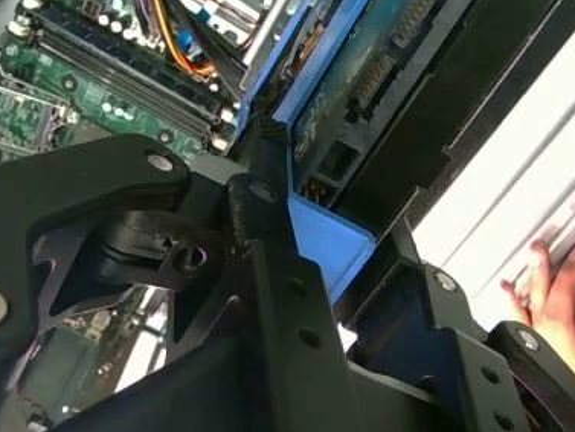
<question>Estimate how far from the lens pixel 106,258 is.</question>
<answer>About 10.1 cm.</answer>
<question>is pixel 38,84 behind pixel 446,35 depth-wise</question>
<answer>Yes.</answer>
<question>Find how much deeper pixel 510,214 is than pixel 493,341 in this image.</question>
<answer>About 34.6 cm.</answer>
